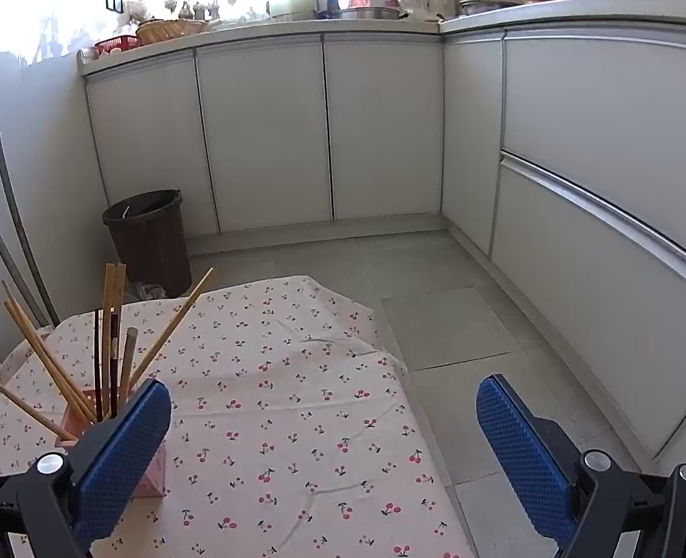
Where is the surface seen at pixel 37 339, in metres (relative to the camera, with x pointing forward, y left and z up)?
(0.282, 0.296, -0.060)

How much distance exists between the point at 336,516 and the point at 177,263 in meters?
0.961

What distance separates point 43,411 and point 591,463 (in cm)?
58.4

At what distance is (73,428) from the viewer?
27.2cm

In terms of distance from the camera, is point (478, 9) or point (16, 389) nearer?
point (16, 389)

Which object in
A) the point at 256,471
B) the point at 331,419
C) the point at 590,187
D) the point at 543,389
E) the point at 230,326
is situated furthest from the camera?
the point at 543,389

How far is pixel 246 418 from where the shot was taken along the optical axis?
1.332 feet

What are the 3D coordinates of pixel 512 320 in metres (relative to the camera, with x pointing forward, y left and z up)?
(0.958, -0.458, -0.111)

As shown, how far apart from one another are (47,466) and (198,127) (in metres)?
1.235

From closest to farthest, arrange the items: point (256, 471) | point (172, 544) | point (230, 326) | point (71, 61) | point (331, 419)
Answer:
1. point (172, 544)
2. point (256, 471)
3. point (331, 419)
4. point (230, 326)
5. point (71, 61)

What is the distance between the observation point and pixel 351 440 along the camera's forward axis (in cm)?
37.9

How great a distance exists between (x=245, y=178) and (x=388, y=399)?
3.261 feet

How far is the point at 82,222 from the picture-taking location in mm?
981

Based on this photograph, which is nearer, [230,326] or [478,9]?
[230,326]

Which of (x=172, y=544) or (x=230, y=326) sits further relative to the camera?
(x=230, y=326)

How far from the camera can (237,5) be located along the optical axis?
53.75 inches

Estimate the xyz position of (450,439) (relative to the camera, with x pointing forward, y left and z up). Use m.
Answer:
(0.657, -0.205, -0.301)

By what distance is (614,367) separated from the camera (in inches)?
22.82

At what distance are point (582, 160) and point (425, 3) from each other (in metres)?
1.186

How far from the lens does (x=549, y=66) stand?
0.622 metres

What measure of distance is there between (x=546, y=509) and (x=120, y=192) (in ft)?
4.622

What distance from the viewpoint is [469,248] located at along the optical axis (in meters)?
1.252

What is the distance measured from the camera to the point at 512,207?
902mm
